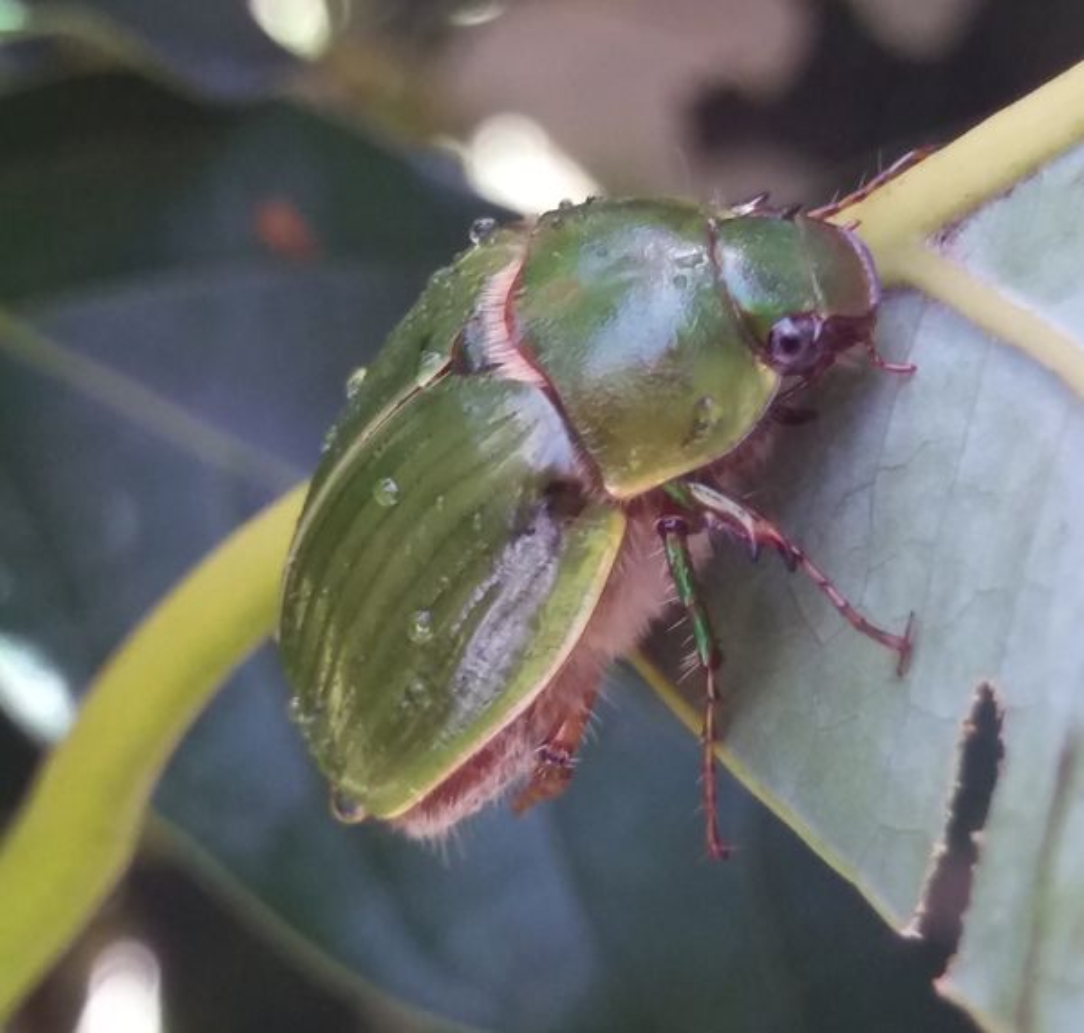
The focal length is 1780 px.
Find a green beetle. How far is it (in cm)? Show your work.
Location: (546, 490)
Endpoints: (335, 809), (893, 170)
Apparent size = √((893 − 335)² + (809 − 170)²) = 848 px
Physical size ≈ 1.9 cm
Depth = focal length × physical size ÷ apparent size = 1780 × 1.9 ÷ 848 = 4.0 cm
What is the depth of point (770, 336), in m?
0.04
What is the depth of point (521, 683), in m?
0.04
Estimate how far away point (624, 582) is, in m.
0.04
